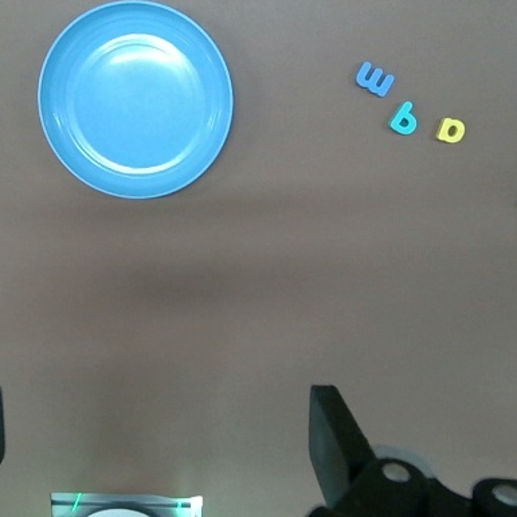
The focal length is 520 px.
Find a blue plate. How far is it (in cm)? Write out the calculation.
Location: (134, 94)
Opposite edges: (136, 0), (136, 198)
Span in the image = 198 - 0 = 198 px
Real span ≈ 19.8 cm
Depth = focal length * real span / span in the image = 520 * 19.8 / 198 = 52.0 cm
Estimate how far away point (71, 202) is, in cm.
57.5
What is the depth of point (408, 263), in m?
0.58
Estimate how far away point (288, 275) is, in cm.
58.8
